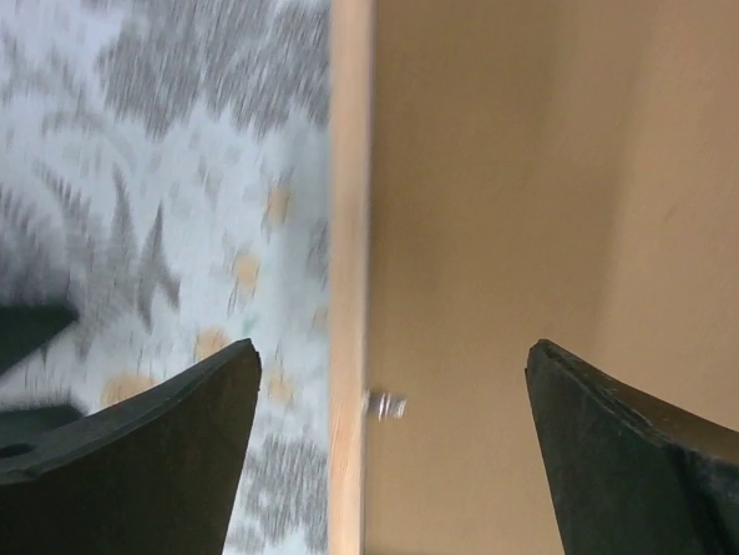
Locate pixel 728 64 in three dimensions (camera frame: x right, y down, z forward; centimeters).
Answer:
(13.3, -7.9, 19.3)

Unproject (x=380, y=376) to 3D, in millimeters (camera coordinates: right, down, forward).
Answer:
(5, 45, 245)

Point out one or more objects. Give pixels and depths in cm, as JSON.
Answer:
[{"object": "board", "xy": [634, 170], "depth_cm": 20.8}]

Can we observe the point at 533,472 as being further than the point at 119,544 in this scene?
Yes

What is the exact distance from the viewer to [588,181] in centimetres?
21.2

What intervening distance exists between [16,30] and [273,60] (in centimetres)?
12.5

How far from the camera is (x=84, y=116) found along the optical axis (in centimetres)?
25.4

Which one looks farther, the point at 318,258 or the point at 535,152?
the point at 318,258

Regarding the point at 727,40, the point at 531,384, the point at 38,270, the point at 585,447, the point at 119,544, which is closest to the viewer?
the point at 119,544

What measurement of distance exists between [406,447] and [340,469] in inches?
1.26

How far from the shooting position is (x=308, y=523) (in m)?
0.267

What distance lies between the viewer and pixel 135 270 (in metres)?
0.263

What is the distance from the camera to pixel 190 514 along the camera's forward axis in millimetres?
102

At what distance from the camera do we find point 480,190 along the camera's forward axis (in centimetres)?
22.1

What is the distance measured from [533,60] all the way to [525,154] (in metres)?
0.036

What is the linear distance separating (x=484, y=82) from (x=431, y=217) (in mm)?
58

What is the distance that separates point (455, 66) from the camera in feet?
0.707

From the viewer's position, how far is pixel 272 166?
0.785 feet
